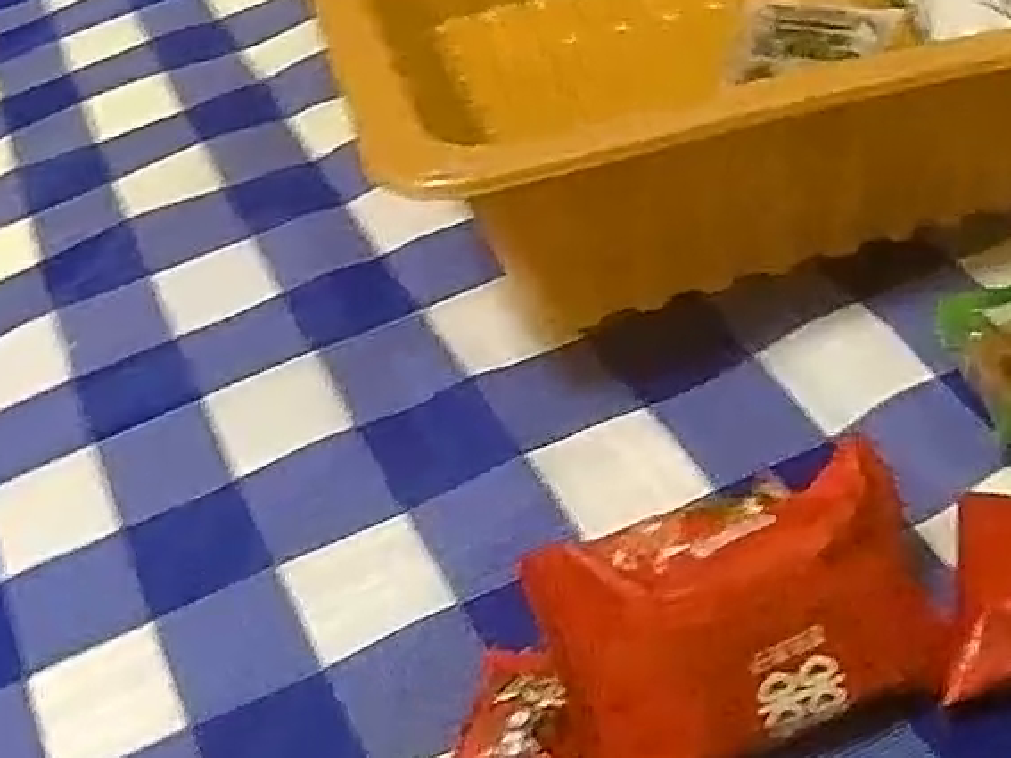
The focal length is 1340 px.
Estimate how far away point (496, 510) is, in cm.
25.7
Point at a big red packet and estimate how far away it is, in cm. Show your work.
Pixel: (730, 616)
Opposite edges: (563, 698), (923, 567)
Span in pixels = sqrt((923 - 563)^2 + (698 - 567)^2) = 383 px
Physical span ≈ 6.2 cm
Depth = focal length * physical span / span in pixels = 1340 * 6.2 / 383 = 21.7 cm
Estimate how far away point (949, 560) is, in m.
0.24
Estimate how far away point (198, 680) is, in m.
0.23
